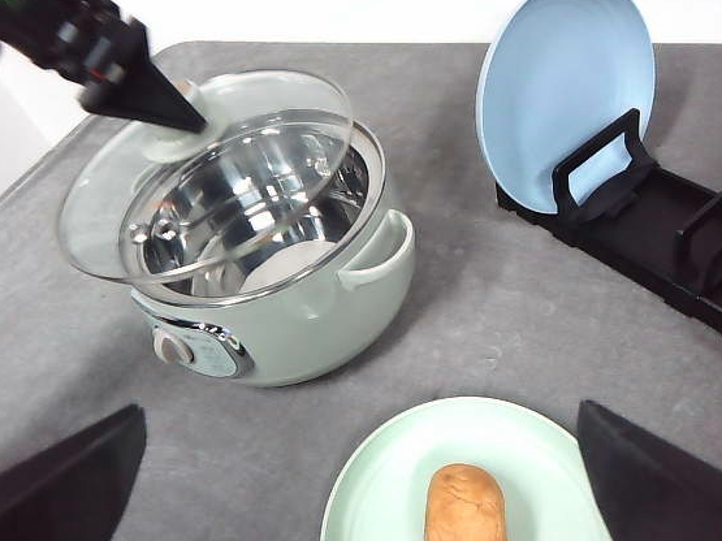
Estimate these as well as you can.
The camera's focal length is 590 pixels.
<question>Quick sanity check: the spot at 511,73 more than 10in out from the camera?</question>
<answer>yes</answer>
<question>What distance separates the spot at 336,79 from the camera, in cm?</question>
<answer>It's about 85.4cm away.</answer>
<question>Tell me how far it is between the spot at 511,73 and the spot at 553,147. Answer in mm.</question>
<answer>approx 88mm</answer>
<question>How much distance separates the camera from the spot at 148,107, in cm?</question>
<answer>The camera is 45.6cm from the spot at 148,107.</answer>
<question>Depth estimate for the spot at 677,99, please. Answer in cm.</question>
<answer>I'd estimate 64.1cm.</answer>
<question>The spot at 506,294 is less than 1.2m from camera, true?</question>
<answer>yes</answer>
